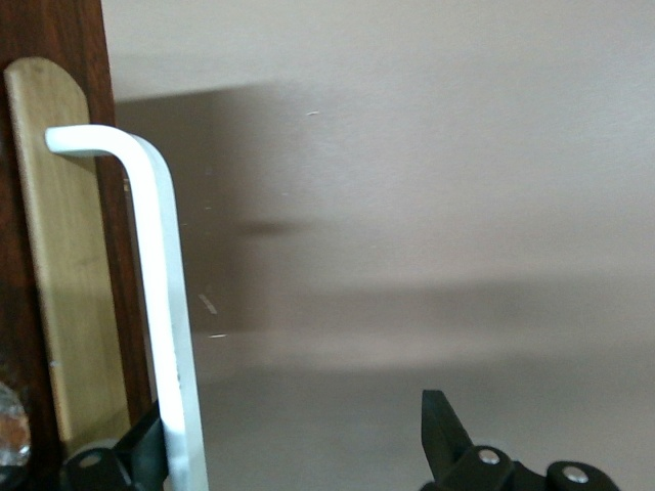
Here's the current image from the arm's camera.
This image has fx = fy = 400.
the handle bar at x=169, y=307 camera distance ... 4.7 in.
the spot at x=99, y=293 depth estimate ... 5.4 in.
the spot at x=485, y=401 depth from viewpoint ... 10.6 in.
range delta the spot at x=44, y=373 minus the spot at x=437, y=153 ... -5.3 in.
